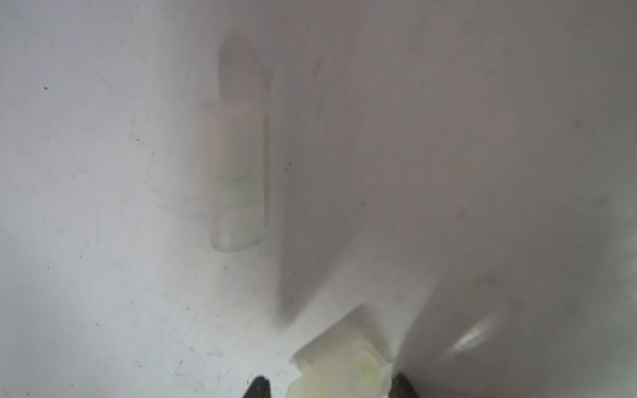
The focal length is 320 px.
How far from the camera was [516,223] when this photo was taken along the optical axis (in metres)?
0.064

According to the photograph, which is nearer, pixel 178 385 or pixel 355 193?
pixel 355 193

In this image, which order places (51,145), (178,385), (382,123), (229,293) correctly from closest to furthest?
(382,123)
(229,293)
(51,145)
(178,385)

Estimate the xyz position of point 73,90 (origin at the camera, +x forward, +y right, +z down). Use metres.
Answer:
(0.119, -0.087, -0.036)

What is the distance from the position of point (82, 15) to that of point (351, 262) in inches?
4.26

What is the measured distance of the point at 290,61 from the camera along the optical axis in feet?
0.247

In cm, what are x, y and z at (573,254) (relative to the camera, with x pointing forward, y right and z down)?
(6.1, 5.0, 1.0)

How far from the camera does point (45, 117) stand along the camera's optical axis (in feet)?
0.441

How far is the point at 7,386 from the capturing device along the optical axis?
383 millimetres

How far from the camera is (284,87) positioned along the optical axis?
0.078 meters

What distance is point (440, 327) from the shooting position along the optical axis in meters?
0.080

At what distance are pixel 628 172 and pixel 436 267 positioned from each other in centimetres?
3.8

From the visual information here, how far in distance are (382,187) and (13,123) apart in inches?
6.73

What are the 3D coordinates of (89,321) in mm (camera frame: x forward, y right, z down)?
(189, -133, 67)

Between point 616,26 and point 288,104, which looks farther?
point 288,104

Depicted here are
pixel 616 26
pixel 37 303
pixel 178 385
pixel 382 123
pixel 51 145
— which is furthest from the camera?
pixel 37 303

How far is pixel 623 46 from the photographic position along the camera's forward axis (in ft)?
0.159

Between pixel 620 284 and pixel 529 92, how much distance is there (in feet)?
0.127

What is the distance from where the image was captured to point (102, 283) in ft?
0.536

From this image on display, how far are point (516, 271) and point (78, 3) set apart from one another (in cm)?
14.0

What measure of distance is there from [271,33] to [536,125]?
0.058 metres

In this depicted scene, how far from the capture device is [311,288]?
97 millimetres

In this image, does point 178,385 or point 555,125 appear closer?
point 555,125
